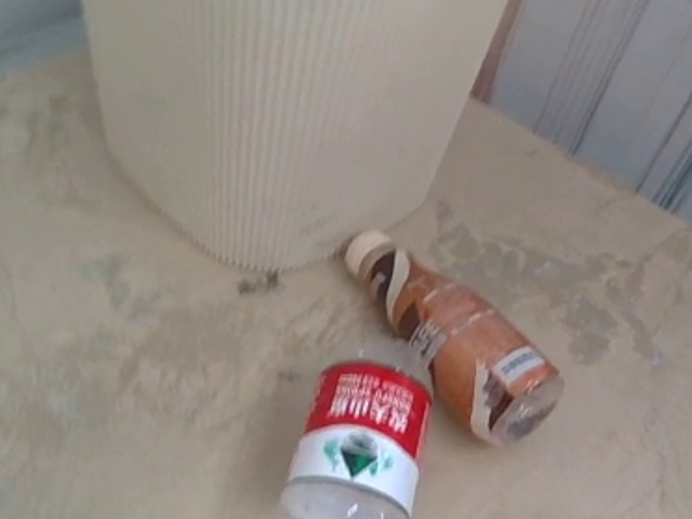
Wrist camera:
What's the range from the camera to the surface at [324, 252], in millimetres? 492
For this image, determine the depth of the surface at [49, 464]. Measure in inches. 14.4
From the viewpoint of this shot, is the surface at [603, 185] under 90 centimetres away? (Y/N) Y.
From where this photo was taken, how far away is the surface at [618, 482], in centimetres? 40.9
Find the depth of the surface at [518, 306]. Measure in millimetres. 499
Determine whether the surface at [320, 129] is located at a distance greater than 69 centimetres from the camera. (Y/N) N.
